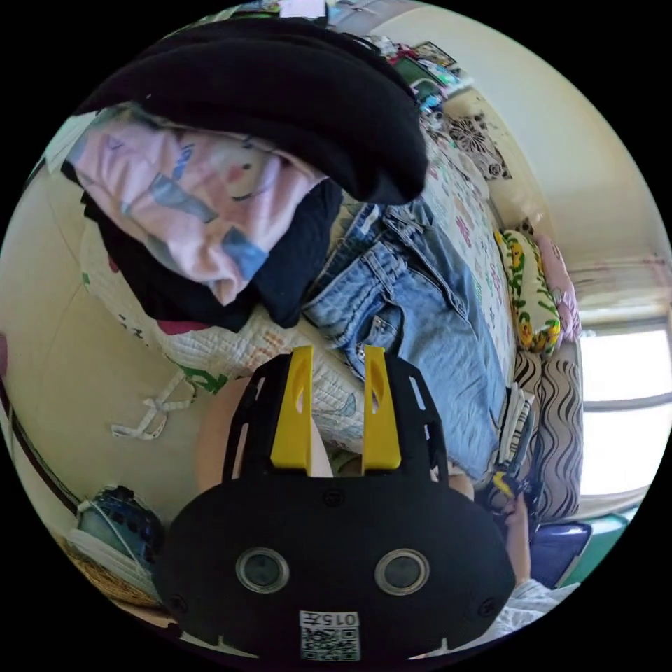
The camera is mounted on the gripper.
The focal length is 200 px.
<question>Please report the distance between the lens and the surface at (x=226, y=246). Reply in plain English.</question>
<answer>The camera is separated from the surface at (x=226, y=246) by 7.5 cm.</answer>
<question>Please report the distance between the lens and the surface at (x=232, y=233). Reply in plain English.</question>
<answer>The camera is separated from the surface at (x=232, y=233) by 7.5 cm.</answer>
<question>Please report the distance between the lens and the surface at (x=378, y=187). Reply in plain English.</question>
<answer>The camera is separated from the surface at (x=378, y=187) by 7.6 cm.</answer>
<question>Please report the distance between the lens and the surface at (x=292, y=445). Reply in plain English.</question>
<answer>The camera is separated from the surface at (x=292, y=445) by 6.6 cm.</answer>
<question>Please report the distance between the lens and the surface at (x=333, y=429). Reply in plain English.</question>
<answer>The camera is separated from the surface at (x=333, y=429) by 26.2 cm.</answer>
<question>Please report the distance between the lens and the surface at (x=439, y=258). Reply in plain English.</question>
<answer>The camera is separated from the surface at (x=439, y=258) by 29.6 cm.</answer>
